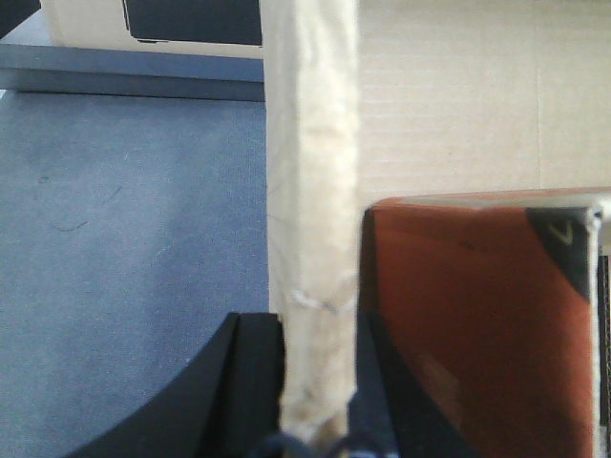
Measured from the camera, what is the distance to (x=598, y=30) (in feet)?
0.919

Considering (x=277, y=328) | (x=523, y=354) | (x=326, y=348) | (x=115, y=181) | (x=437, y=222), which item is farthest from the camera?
(x=115, y=181)

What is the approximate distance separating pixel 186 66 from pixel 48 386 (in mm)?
418

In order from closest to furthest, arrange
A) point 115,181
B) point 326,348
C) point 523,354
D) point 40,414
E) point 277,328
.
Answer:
point 326,348 < point 277,328 < point 523,354 < point 40,414 < point 115,181

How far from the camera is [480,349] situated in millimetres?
137

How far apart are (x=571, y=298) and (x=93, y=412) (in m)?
0.436

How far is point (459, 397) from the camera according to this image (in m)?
0.154

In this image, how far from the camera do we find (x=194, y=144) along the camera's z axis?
660 millimetres

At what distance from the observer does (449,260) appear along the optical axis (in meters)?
0.144

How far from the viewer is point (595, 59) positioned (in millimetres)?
279

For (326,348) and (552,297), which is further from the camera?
(552,297)

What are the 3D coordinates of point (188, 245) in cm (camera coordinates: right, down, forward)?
(-12.5, 4.4, 55.2)

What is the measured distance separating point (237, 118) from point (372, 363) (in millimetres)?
636

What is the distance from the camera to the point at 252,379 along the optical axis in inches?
3.36

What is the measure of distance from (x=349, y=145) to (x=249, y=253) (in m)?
0.479

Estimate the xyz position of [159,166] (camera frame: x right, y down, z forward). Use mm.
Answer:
(-181, -56, 631)

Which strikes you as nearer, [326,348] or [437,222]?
[326,348]

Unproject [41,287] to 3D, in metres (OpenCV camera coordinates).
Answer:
(-0.266, 0.083, 0.498)

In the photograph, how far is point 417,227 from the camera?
0.162 meters

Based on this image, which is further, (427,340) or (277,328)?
(427,340)

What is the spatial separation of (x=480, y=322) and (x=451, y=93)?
6.23 inches

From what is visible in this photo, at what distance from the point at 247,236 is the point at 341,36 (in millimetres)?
496

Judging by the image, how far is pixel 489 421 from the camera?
139 mm
